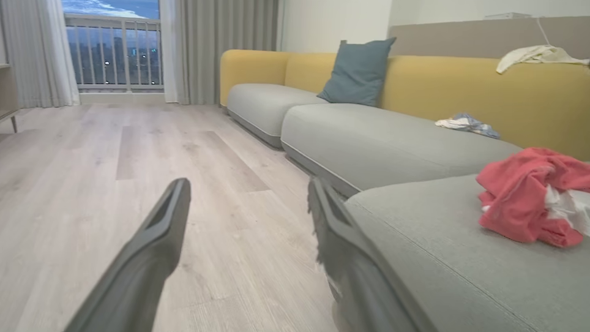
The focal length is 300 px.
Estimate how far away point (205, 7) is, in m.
3.566
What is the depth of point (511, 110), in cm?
123.9
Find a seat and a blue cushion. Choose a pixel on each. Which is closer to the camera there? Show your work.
Seat: at (449, 258), depth ≈ 45.9 cm
Blue cushion: at (358, 71), depth ≈ 193.7 cm
Depths: 45.9 < 193.7
Closer to the camera: seat
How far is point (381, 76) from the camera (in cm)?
188.1
